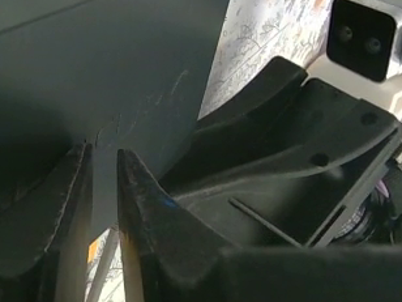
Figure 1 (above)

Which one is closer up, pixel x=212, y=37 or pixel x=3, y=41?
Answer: pixel x=3, y=41
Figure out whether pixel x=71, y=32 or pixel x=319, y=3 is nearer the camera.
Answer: pixel x=71, y=32
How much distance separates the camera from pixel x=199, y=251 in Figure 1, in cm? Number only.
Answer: 7.7
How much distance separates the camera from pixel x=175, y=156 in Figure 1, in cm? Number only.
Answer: 23.2
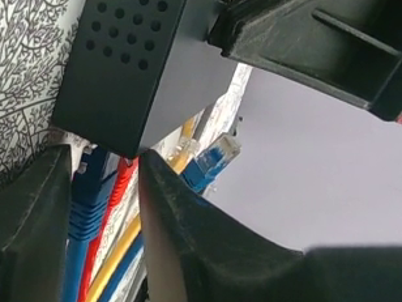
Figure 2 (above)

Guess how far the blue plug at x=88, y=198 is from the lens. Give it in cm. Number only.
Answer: 15.2
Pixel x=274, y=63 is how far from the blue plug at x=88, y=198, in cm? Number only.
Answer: 7.6
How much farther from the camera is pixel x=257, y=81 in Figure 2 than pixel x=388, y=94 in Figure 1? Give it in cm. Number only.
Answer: 48.1
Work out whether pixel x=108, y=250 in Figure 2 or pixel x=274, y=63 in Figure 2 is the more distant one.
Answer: pixel x=108, y=250 in Figure 2
